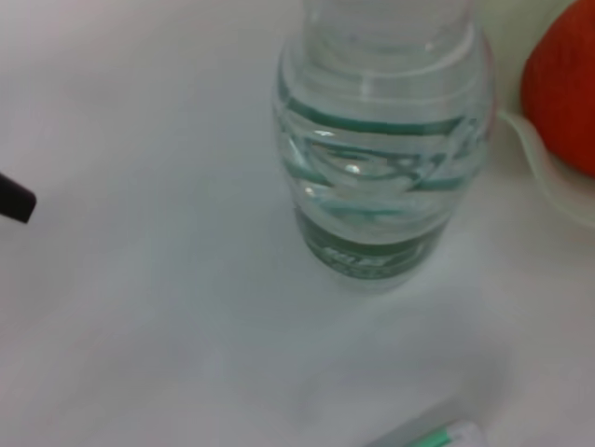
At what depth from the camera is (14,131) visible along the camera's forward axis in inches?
11.33

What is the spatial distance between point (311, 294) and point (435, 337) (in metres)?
0.06

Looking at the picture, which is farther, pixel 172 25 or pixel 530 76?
pixel 172 25

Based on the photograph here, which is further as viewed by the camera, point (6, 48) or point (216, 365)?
point (6, 48)

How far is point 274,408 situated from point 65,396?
9.0 cm

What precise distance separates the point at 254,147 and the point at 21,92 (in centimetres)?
12.6

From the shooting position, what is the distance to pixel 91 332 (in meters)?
0.25

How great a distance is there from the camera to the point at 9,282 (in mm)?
263

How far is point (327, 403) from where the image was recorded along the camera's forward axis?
233 millimetres

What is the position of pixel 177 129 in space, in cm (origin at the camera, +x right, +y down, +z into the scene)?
(-5.9, -4.6, 27.9)

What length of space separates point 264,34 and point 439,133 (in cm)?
10.4

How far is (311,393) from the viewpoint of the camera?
0.770ft

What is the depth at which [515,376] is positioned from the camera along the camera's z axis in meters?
0.23

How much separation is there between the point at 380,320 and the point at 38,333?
151mm

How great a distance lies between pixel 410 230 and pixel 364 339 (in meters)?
0.09

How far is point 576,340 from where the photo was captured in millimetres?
231

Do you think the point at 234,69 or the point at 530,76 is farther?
the point at 234,69

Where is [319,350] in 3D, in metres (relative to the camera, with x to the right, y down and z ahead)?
(0.009, 0.054, 0.240)

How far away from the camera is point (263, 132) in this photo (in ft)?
0.90

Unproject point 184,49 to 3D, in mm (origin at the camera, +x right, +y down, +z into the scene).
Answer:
(-58, -89, 293)

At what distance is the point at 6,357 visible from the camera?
0.828ft
